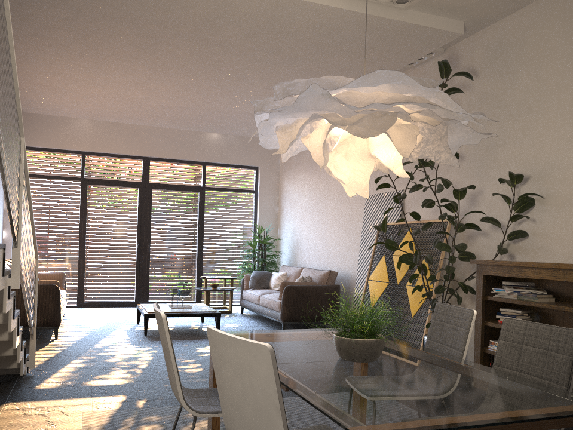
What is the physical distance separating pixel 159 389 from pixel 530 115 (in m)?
4.10

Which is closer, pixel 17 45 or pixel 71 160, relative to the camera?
pixel 17 45

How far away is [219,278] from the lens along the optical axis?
9841 millimetres

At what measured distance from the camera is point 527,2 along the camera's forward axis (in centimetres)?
500

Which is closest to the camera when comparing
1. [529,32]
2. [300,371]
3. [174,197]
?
[300,371]

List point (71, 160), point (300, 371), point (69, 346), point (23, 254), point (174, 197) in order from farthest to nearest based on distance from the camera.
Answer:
point (174, 197)
point (71, 160)
point (69, 346)
point (23, 254)
point (300, 371)

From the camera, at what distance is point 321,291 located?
25.3 ft

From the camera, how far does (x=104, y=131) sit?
9.99 m

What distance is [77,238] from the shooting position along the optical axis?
988cm

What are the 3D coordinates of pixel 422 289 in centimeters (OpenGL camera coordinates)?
(152, -84, -587)

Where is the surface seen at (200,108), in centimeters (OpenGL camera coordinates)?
(-138, 170, -859)

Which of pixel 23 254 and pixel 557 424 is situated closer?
pixel 557 424

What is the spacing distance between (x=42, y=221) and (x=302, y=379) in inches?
352

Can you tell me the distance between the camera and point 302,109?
213 centimetres

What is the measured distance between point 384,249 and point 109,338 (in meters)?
3.70

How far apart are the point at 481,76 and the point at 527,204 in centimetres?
157

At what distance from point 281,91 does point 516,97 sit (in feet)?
12.4

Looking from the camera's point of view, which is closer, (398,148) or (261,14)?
(398,148)

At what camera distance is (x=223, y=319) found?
28.6 ft

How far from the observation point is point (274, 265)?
11055 millimetres

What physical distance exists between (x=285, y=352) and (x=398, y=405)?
898 mm

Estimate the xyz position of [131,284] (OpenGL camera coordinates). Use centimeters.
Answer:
(-301, -135, -1017)

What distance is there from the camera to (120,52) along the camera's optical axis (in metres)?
6.22
